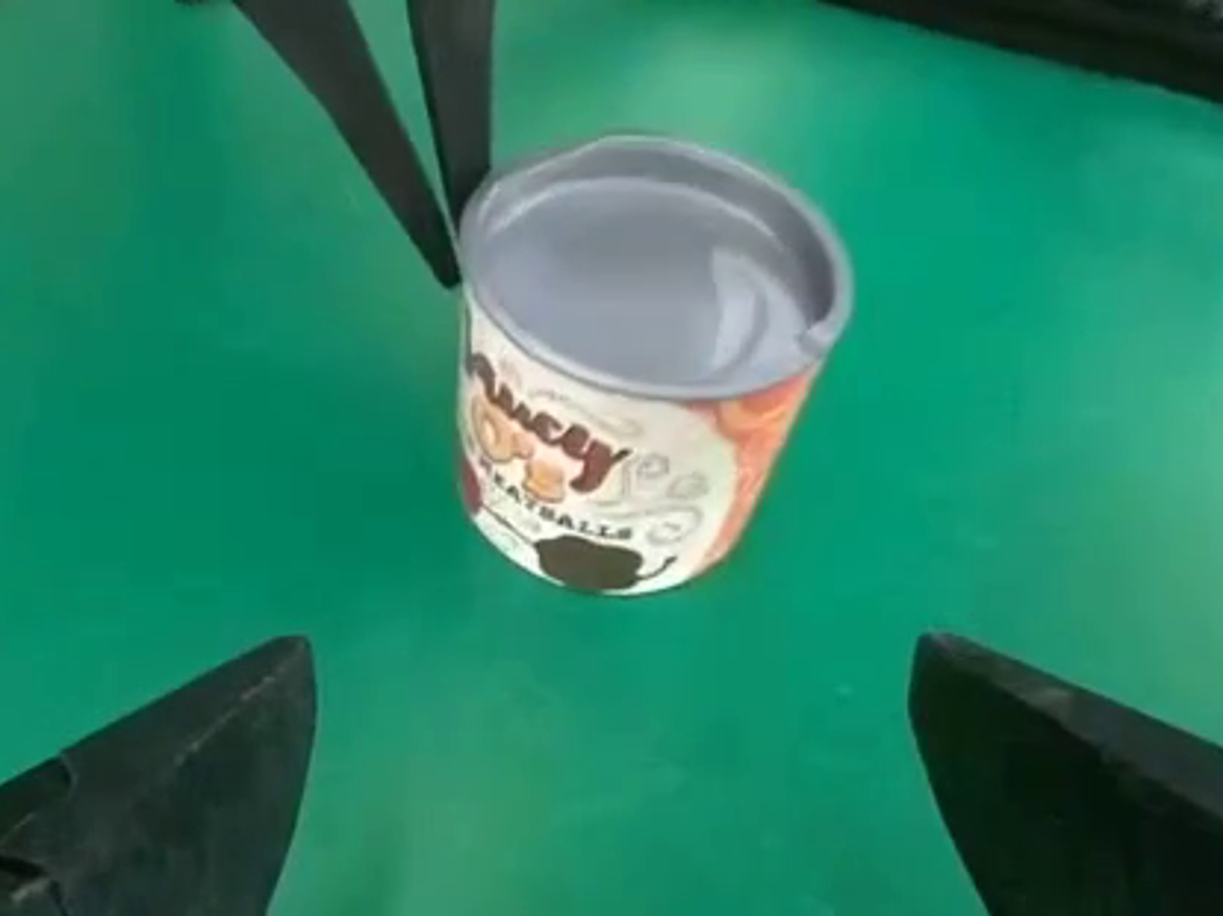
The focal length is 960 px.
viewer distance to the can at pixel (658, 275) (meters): 0.156
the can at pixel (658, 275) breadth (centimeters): 5.7
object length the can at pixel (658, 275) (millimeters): 81
